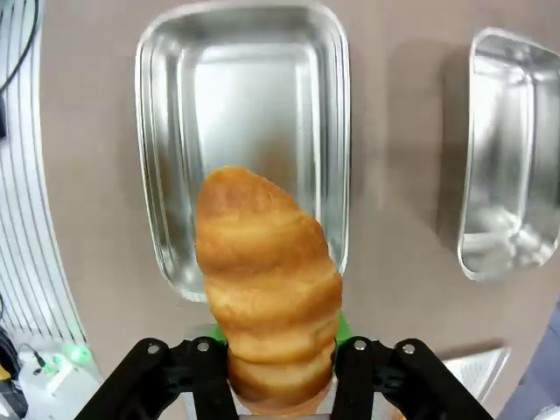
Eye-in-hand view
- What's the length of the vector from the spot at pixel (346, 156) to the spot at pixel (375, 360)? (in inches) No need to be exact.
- around 5in
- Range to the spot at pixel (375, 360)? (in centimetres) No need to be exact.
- around 10cm
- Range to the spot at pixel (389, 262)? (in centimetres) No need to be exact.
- around 27cm
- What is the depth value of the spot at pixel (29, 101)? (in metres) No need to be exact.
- around 0.34m
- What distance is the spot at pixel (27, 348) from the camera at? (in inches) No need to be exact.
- around 18in
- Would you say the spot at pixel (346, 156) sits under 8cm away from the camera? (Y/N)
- N
